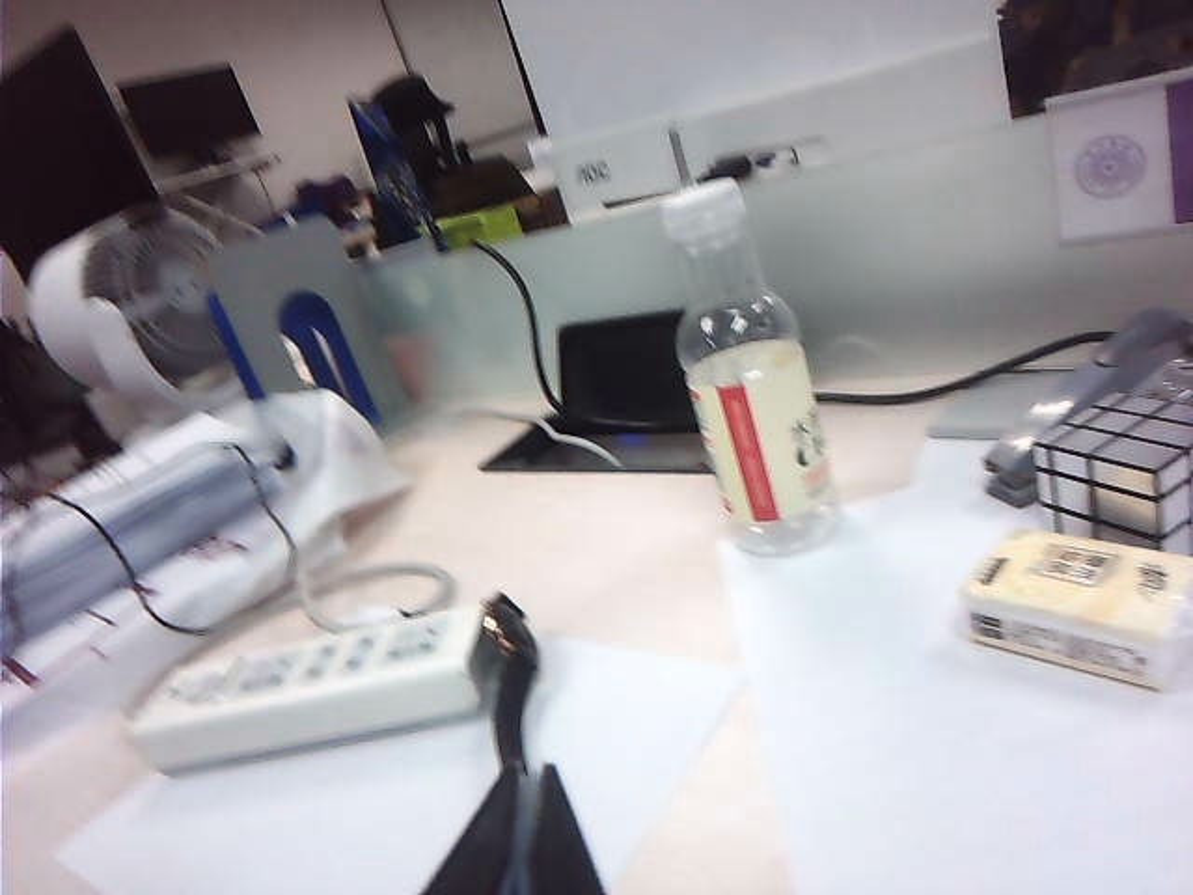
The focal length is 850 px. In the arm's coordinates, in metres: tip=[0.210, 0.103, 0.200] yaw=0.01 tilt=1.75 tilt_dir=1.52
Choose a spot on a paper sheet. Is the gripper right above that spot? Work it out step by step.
Paper sheet: at (338, 821)
Where the gripper would land: below the picture
Offset right in the picture ~ -0.181 m
Offset up in the picture ~ 0.224 m
Picture right, in the arm's axes = (cos(yaw), sin(yaw)) = (cos(0.01), sin(0.01)) = (1.000, 0.010)
Picture up, in the arm's axes = (-sin(yaw), cos(yaw)) = (-0.010, 1.000)
Move = offset right * picture right + offset up * picture up = -0.181 * (1.000, 0.010) + 0.224 * (-0.010, 1.000) = (-0.183, 0.222) m
Goal = tip + move = (0.210, 0.103) + (-0.183, 0.222) = (0.027, 0.325) m
Length of the move = sqrt((-0.183)**2 + 0.222**2) = 0.288 m
Lined up (within 0.02 m)? 0.288 >= 0.02, so no
